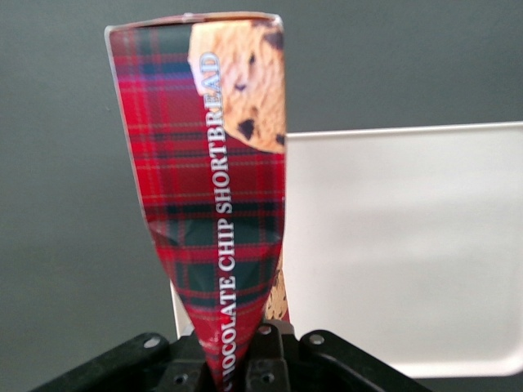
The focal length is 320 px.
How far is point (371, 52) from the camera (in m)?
0.291
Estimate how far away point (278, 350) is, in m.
0.103
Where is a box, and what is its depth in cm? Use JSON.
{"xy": [211, 204], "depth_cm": 7.8}
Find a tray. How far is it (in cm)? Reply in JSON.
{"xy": [409, 244], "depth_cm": 33.8}
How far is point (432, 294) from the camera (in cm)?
35.3
